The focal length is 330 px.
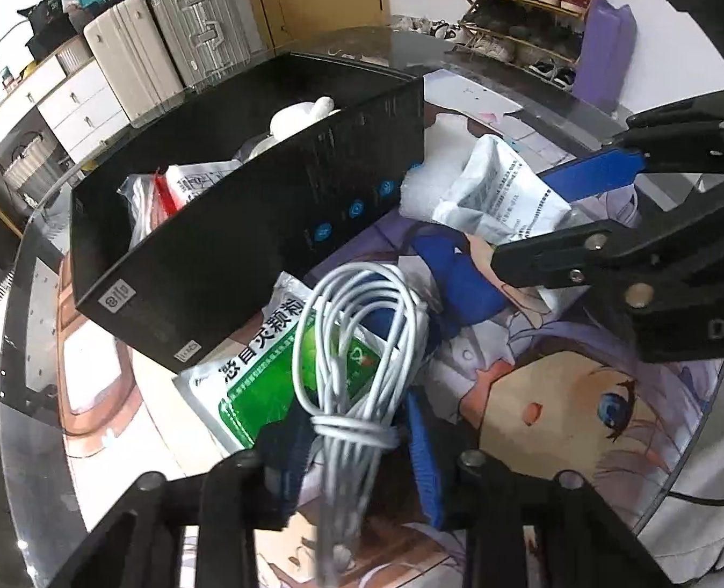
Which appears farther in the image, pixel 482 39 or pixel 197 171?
pixel 482 39

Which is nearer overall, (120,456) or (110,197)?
(120,456)

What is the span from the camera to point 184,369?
0.459 ft

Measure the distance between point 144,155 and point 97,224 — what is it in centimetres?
5.4

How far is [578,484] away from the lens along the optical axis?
5.8cm

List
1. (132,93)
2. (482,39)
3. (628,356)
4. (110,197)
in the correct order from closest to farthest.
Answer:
(628,356), (110,197), (132,93), (482,39)

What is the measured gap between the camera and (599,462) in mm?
102

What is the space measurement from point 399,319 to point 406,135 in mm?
97

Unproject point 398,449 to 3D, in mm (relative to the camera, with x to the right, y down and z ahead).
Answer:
(15, 61, 120)

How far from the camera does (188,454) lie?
12.5cm

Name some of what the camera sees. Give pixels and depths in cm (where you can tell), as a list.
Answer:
- bundled white cable [357,361]
- green sachet [255,382]: 12.2 cm
- shoe rack [523,1]

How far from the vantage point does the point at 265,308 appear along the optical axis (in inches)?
6.12

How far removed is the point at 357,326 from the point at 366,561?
95 millimetres

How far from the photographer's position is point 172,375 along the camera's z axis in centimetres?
14.6

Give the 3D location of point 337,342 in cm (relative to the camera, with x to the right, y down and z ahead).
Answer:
(-0.9, 1.8, 12.1)

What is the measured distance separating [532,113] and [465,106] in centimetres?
6.5

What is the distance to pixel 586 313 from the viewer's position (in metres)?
0.139

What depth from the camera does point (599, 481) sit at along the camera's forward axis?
0.319 ft
